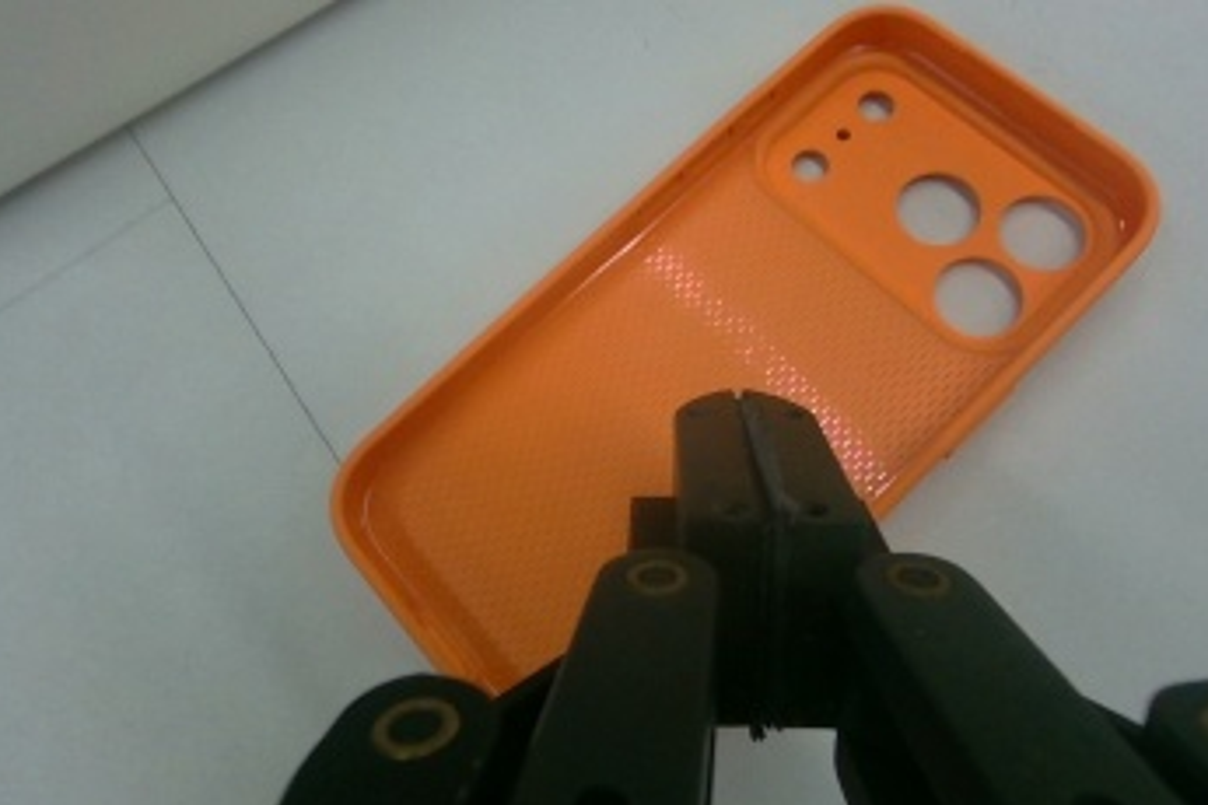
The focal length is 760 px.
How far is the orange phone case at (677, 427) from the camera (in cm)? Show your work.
Real size ≈ 16.0 cm
Edges: (429, 651), (1043, 98)
Size in pixels = √((1043 − 429)² + (651 − 98)²) = 826 px
Depth = focal length × real size / size in pixels = 760 × 16.0 / 826 = 14.7 cm
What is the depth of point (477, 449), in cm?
14.5
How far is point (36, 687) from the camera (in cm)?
14.0
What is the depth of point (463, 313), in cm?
15.6
